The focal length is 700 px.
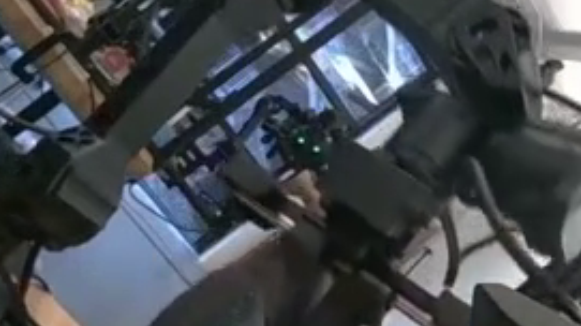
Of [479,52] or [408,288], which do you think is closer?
[408,288]

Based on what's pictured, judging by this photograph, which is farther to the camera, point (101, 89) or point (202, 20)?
point (101, 89)

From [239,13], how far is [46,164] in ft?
0.669

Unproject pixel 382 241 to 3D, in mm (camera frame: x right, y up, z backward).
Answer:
(52, -44, -390)

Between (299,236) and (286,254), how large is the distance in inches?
0.49

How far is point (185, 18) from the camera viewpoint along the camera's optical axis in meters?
0.607

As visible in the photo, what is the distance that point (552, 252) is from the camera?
39.7cm

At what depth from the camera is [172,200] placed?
2.770 metres

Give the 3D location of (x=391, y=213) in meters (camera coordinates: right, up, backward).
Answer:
(0.053, -0.027, -0.363)

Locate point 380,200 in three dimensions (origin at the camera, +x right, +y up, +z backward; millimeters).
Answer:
(48, -20, -365)

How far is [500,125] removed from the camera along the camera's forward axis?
42.4cm

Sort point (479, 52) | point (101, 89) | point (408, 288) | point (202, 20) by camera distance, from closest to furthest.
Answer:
point (408, 288)
point (479, 52)
point (202, 20)
point (101, 89)

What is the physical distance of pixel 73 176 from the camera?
0.548m

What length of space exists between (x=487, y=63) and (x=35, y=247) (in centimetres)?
42.3

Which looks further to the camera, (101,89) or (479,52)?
(101,89)

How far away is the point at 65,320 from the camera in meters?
0.745

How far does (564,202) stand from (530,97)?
3.03 inches

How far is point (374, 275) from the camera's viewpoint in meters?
0.397

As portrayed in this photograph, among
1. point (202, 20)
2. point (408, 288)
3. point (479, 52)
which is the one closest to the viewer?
point (408, 288)

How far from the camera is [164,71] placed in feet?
1.930

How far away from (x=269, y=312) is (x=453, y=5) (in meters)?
0.249

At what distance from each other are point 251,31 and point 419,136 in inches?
9.58

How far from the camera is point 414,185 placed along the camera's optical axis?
0.360 m
